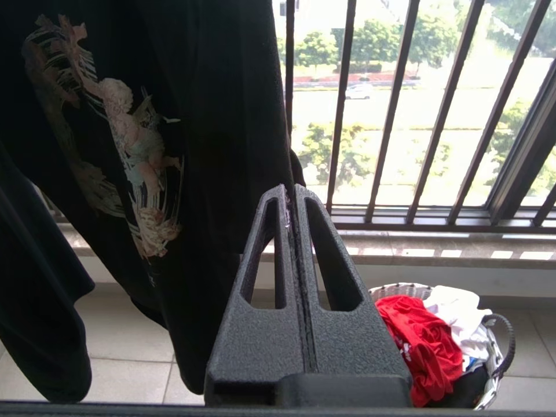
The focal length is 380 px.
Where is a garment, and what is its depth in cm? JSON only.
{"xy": [420, 332], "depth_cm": 80.2}
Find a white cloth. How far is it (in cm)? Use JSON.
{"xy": [452, 303], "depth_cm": 90.3}
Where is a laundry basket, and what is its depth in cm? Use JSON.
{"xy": [498, 364], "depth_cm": 80.5}
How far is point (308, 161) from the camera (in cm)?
107.9
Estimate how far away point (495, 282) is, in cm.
117.9
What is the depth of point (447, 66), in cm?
85.7
